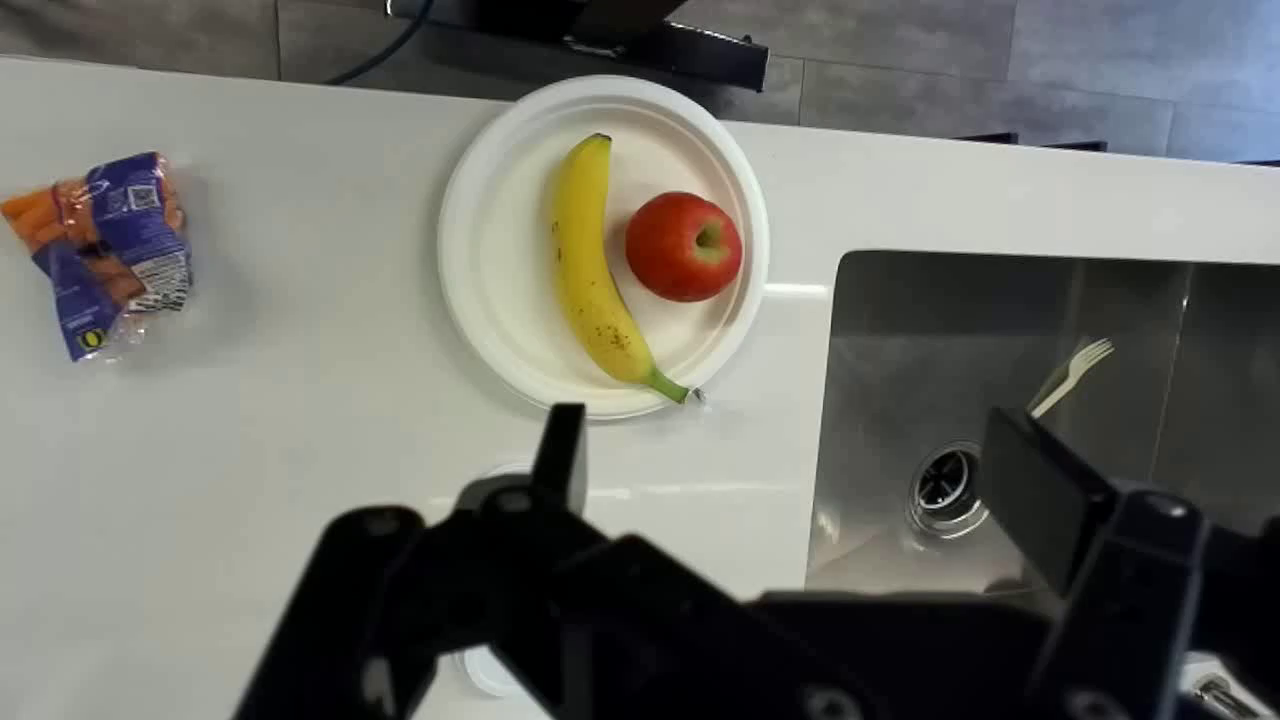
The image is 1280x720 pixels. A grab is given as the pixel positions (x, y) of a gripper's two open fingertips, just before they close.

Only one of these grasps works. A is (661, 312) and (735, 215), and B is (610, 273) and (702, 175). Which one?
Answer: A

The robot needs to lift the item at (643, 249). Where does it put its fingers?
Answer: [[660, 312], [697, 180]]

